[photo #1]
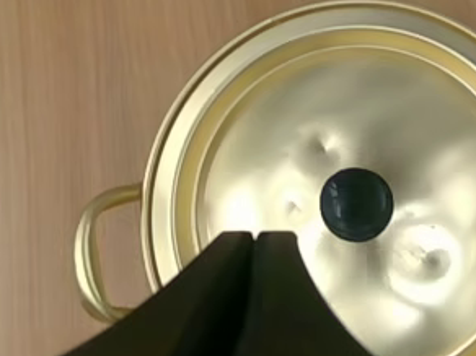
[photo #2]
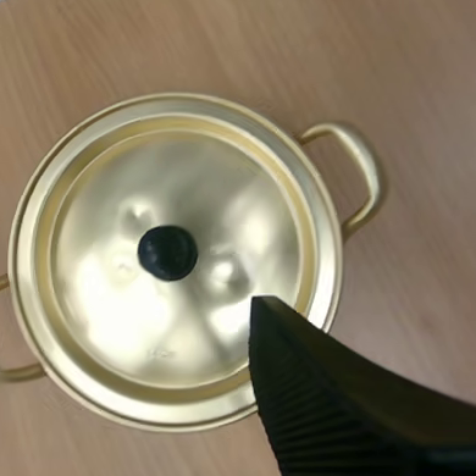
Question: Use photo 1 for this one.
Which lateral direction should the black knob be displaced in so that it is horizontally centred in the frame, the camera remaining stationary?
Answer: Left.

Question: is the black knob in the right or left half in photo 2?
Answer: Left.

